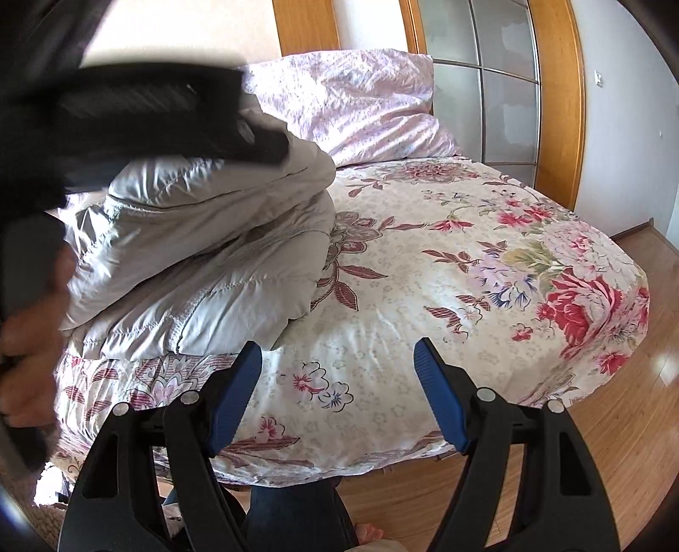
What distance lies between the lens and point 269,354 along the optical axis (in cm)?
17.0

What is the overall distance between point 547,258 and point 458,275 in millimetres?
114

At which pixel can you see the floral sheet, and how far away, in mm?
[467, 263], 219 mm

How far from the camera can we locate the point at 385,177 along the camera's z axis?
439mm

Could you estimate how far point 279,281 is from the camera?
0.586ft

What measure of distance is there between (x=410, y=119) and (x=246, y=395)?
602 mm

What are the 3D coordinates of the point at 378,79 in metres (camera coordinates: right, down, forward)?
(0.092, -0.457, 0.476)

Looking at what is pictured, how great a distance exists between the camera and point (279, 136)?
0.098 m

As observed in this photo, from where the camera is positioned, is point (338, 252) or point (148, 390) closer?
point (148, 390)

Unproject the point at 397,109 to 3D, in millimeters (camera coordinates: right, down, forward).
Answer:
(129, -370, 488)

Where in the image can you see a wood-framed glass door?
(501, 85)

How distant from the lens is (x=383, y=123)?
483 millimetres

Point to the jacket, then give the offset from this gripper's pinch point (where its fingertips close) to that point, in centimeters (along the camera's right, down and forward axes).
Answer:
[203, 263], offset (-10.1, -4.5, 4.6)

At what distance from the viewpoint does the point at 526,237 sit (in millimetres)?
242

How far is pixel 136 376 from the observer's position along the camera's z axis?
0.523 ft

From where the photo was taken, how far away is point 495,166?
111.3cm

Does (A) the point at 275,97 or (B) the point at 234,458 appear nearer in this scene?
(B) the point at 234,458

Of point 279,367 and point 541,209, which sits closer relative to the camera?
point 279,367

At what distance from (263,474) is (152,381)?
0.117 m

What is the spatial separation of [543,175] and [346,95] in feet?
4.383
